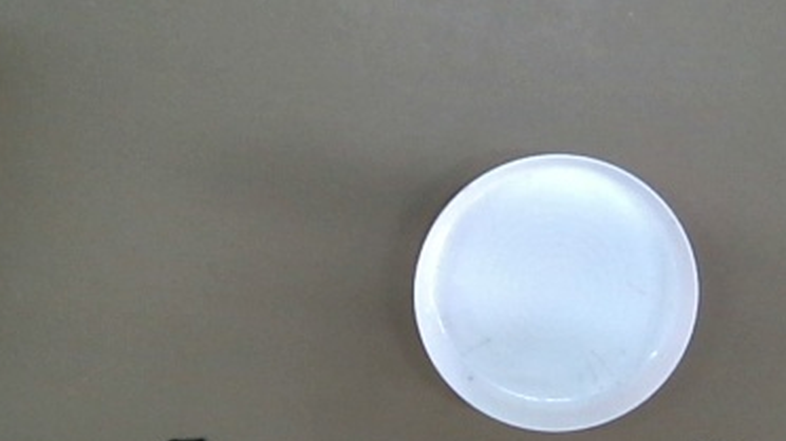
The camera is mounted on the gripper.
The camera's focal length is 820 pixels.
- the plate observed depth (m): 0.543
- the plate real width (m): 0.184
